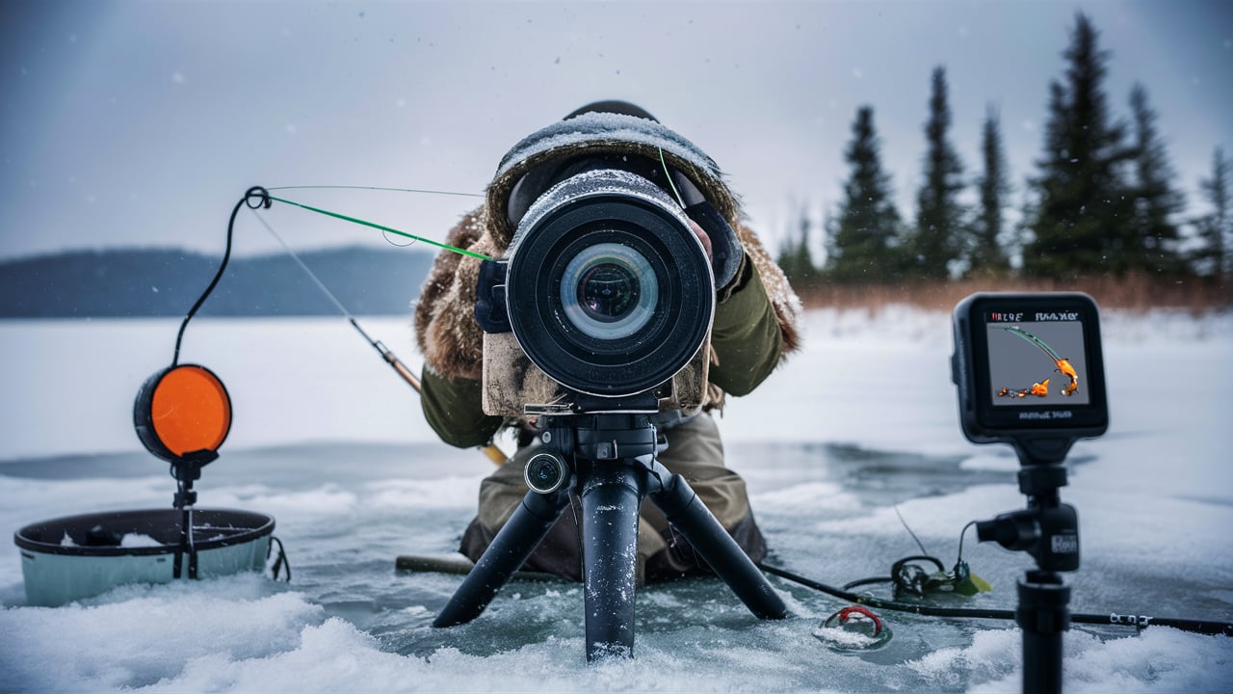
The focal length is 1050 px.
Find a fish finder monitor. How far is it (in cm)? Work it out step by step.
Pixel: (1030, 370)
Edge pixels: (996, 294), (1064, 456)
Size in pixels = √((1064 - 996)² + (456 - 294)²) = 176 px
Actual size ≈ 13.4 cm
Distance from the camera = focal length · actual size / size in pixels = 1050 · 13.4 / 176 = 79.9 cm
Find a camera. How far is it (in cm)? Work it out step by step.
Pixel: (597, 302)
Edge pixels: (520, 415), (666, 173)
Size in pixels = √((666 - 520)² + (415 - 173)²) = 283 px
Actual size ≈ 26.2 cm
Distance from the camera = focal length · actual size / size in pixels = 1050 · 26.2 / 283 = 97.2 cm
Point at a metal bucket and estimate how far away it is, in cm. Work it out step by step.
Pixel: (135, 551)
Edge pixels: (21, 563), (273, 531)
Size in pixels = √((273 - 21)² + (563 - 531)²) = 254 px
Actual size ≈ 31.4 cm
Distance from the camera = focal length · actual size / size in pixels = 1050 · 31.4 / 254 = 129.8 cm
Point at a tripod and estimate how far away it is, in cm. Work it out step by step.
Pixel: (606, 526)
Edge pixels: (510, 519), (739, 546)
Size in pixels = √((739 - 510)² + (546 - 519)²) = 231 px
Actual size ≈ 23.4 cm
Distance from the camera = focal length · actual size / size in pixels = 1050 · 23.4 / 231 = 106.4 cm
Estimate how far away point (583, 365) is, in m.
0.98
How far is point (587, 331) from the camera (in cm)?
98.5
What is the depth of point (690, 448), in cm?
153.4
